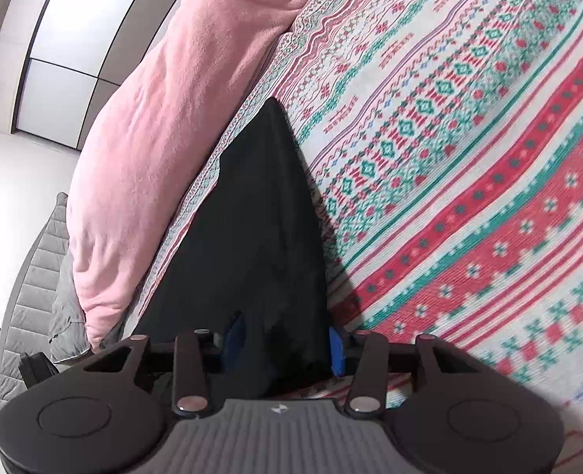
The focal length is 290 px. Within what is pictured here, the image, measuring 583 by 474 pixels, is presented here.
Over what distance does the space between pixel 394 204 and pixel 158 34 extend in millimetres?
2154

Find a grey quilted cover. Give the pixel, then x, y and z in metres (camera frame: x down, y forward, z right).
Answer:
(34,281), at (0.219, 1.173, -1.433)

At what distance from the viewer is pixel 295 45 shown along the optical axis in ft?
0.958

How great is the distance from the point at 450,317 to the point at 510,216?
42mm

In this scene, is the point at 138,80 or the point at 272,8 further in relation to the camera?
the point at 138,80

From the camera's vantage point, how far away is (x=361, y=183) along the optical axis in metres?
0.147

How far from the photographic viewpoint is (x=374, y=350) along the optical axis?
0.082 metres

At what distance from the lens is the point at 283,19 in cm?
34.7

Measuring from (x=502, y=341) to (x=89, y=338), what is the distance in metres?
1.192

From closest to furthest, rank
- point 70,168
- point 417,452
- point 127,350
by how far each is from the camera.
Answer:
point 417,452 < point 127,350 < point 70,168

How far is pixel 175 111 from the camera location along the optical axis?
16.60 inches

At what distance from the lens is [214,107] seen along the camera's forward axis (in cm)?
42.4

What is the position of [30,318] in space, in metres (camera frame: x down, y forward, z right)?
(0.391, 1.038, -1.345)

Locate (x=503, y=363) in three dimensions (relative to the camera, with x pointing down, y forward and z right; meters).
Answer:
(0.039, 0.070, 0.069)

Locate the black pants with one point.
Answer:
(261, 234)

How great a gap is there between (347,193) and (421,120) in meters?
0.056

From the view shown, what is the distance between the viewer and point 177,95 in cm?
41.0

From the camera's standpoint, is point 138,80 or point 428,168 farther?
point 138,80

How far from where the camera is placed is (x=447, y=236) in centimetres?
10.2
